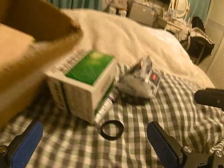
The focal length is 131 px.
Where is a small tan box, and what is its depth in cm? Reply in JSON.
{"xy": [0, 46], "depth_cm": 13.2}
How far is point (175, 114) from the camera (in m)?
0.204
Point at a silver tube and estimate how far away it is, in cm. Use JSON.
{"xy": [106, 107], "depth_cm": 23.5}
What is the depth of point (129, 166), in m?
0.153
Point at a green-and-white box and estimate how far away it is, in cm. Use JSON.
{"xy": [87, 80], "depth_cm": 17.0}
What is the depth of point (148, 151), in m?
0.174
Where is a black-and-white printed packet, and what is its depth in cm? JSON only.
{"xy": [142, 82], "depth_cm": 22.8}
